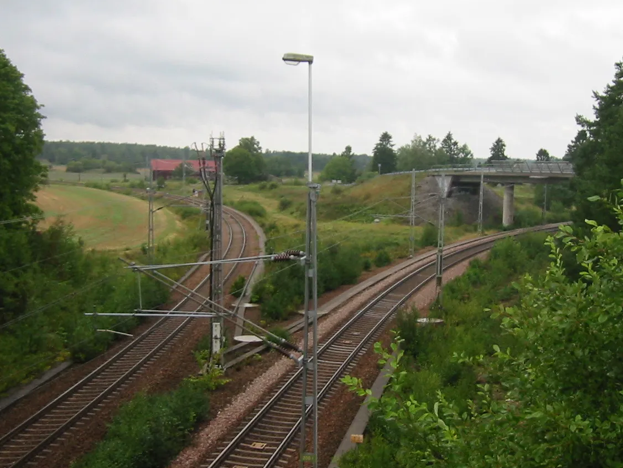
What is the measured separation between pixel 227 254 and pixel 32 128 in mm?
13538

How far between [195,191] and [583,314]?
26.3 m

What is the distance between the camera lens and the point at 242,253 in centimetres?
4166

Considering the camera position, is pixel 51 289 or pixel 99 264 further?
pixel 99 264

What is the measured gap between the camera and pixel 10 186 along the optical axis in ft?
97.4

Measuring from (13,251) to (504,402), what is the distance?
24935 millimetres

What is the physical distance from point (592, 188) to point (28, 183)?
24.6 m

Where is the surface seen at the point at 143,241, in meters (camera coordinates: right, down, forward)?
(-11.05, 0.52, 44.93)

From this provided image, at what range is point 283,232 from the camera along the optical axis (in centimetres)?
5088

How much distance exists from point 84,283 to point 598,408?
2985 centimetres

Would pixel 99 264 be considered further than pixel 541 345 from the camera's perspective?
Yes

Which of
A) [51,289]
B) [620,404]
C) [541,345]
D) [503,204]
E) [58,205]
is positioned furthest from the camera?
[503,204]

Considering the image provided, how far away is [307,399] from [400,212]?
58187mm

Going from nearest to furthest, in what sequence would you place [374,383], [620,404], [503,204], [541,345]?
[620,404], [541,345], [374,383], [503,204]

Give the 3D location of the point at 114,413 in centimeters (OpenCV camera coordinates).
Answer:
(-555, 506, 1918)

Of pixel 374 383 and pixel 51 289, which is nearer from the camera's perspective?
pixel 374 383

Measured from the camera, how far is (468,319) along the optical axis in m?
27.9

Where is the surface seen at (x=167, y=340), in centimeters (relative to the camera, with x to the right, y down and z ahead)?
(-539, 401, 2554)

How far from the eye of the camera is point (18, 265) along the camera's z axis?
1083 inches

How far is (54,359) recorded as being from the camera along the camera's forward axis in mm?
24104

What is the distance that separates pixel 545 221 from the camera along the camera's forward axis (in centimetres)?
6611

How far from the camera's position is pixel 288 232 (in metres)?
50.9

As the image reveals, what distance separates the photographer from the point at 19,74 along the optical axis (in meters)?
34.2
